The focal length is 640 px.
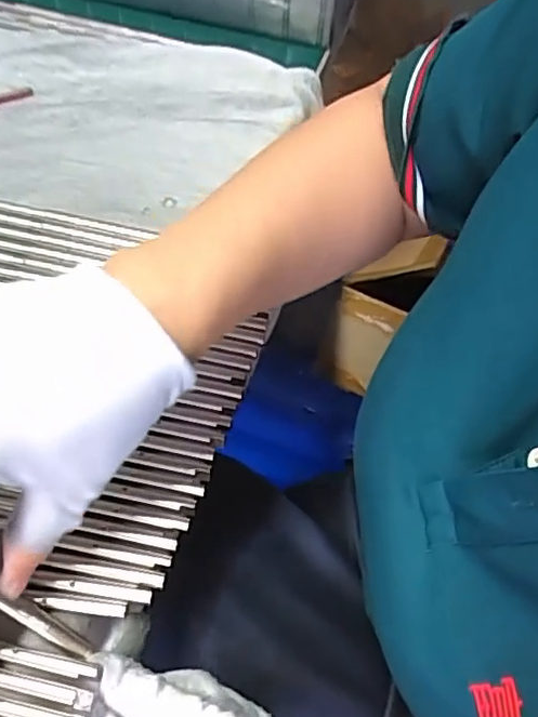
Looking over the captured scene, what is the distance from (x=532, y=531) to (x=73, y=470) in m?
0.162

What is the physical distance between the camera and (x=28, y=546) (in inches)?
9.36

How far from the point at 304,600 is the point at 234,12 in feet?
1.528

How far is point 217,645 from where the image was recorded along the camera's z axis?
311 mm

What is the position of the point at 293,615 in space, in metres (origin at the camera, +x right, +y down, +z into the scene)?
(0.014, 0.148, 0.338)

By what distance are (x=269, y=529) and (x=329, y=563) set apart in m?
0.043

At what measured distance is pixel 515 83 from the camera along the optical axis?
27.0 cm

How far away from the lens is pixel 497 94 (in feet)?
0.907

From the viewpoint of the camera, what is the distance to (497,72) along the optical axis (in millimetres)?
282

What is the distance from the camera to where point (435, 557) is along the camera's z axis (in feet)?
0.784

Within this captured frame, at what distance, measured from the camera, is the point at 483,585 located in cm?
21.8

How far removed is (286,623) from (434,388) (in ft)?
0.541

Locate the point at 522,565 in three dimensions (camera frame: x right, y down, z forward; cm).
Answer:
(8.7, 7.2, 20.5)

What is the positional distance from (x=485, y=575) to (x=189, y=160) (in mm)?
352

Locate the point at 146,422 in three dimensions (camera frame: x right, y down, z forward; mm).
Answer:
(-47, 28, 247)

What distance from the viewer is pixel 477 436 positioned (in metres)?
0.236

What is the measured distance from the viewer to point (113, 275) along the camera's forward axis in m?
0.258
